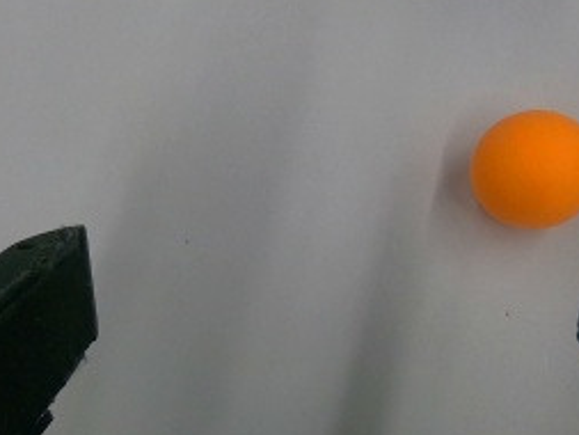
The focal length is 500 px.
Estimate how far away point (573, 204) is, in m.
0.16
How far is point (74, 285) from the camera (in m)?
0.08
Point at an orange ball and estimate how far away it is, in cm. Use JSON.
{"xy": [536, 163], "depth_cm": 15.6}
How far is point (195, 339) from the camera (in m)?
0.20
